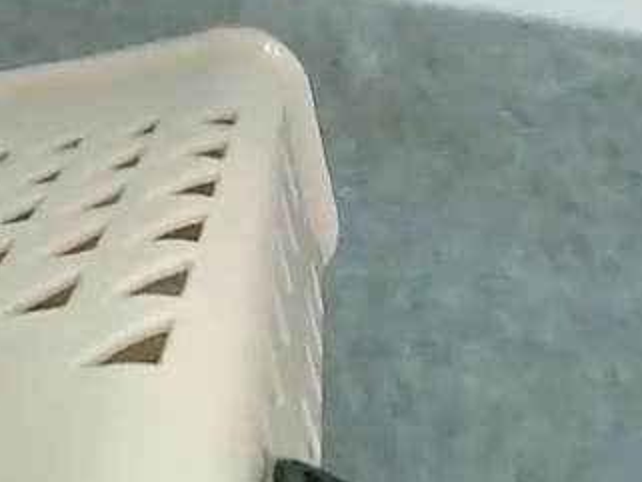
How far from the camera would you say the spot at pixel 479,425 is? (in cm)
26.0 centimeters

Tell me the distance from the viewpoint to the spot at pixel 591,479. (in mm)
251 millimeters

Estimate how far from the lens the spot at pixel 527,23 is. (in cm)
37.3 centimeters

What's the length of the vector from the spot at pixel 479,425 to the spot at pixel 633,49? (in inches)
7.3 inches

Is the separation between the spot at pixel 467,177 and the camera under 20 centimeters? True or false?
false

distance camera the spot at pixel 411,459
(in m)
0.253 meters

